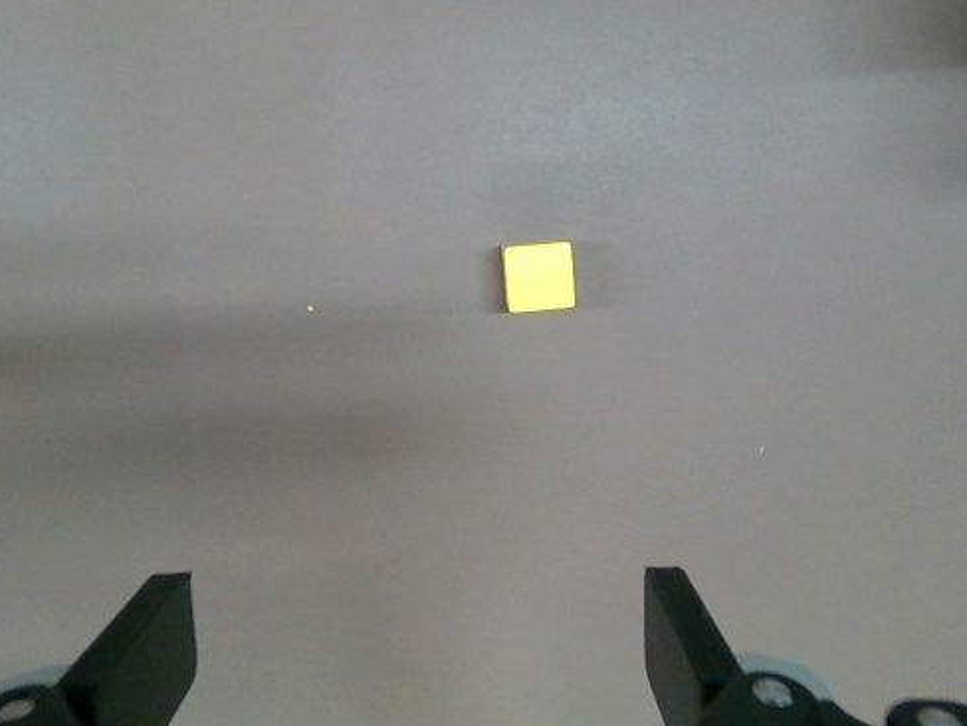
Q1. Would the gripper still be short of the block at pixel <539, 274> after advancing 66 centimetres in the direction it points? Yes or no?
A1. no

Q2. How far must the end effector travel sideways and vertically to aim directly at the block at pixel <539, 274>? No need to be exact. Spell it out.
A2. right seven centimetres and up three centimetres

